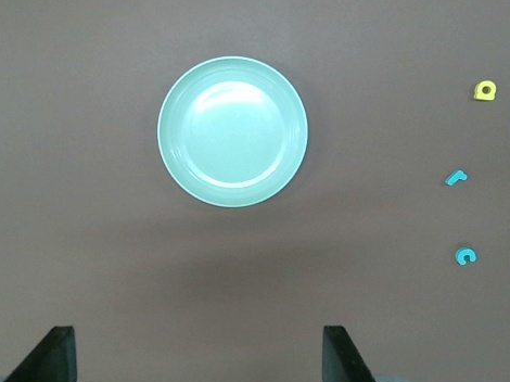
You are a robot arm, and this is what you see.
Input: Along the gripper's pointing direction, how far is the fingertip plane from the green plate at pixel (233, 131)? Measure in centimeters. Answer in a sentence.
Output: To be level with the green plate, the gripper must still advance 41.3 centimetres.
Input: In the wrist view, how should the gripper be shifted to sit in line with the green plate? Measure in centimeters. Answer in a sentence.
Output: You point straight at the green plate after moving 1.9 centimetres right and 8.6 centimetres up.
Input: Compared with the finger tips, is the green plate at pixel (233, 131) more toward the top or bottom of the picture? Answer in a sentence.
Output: The green plate at pixel (233, 131) is closer to the top edge than the finger tips.
